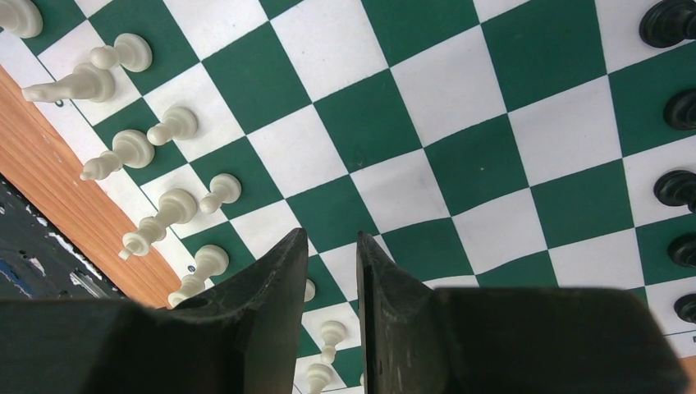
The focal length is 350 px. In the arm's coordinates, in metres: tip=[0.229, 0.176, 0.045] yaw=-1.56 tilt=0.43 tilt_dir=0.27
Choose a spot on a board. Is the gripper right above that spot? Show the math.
Board: at (443, 125)
Going straight down, the gripper lands at: (340, 203)
Gap right in the image ≈ 0.046 m
Gap up in the image ≈ 0.042 m
Image right, in the arm's axes = (cos(yaw), sin(yaw)) = (cos(-1.56), sin(-1.56)) = (0.011, -1.000)
Image up, in the arm's axes = (-sin(yaw), cos(yaw)) = (1.000, 0.011)
Move = gap right × image right + gap up × image up = 0.046 × (0.011, -1.000) + 0.042 × (1.000, 0.011) = (0.043, -0.046) m
Target = tip + move = (0.229, 0.176) + (0.043, -0.046) = (0.272, 0.130) m
Distance to move = √(0.043² + (-0.046)²) = 0.063 m
Lined up (within 0.02 m)? 0.063 ≥ 0.02, so no
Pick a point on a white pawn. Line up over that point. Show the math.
White pawn: at (129, 53)
Going straight down, the gripper lands at: (340, 203)
Gap right in the image ≈ -0.088 m
Gap up in the image ≈ 0.072 m
Image right, in the arm's axes = (cos(yaw), sin(yaw)) = (cos(-1.56), sin(-1.56)) = (0.011, -1.000)
Image up, in the arm's axes = (-sin(yaw), cos(yaw)) = (1.000, 0.011)
Move = gap right × image right + gap up × image up = -0.088 × (0.011, -1.000) + 0.072 × (1.000, 0.011) = (0.071, 0.089) m
Target = tip + move = (0.229, 0.176) + (0.071, 0.089) = (0.300, 0.265) m
Distance to move = √(0.071² + 0.089²) = 0.114 m
Lined up before moving (within 0.02 m)? 0.114 ≥ 0.02, so no
